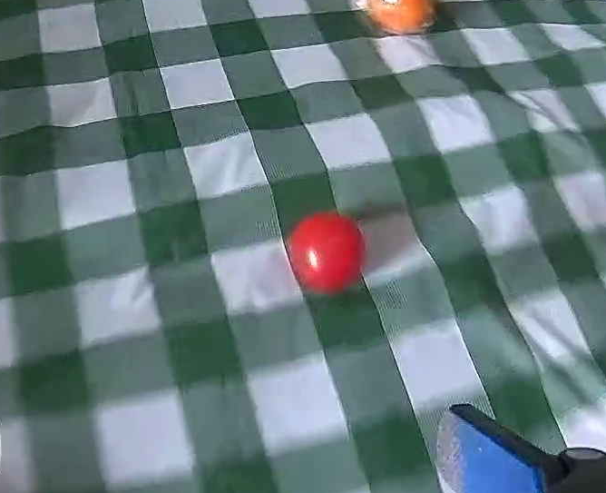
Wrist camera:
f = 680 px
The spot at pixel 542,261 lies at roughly 306mm from the camera.
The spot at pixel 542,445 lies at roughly 260mm from the camera.
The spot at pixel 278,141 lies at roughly 318mm from the camera.
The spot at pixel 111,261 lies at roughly 275mm from the camera.
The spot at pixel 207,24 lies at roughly 357mm from the camera.
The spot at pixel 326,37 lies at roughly 363mm from the camera.
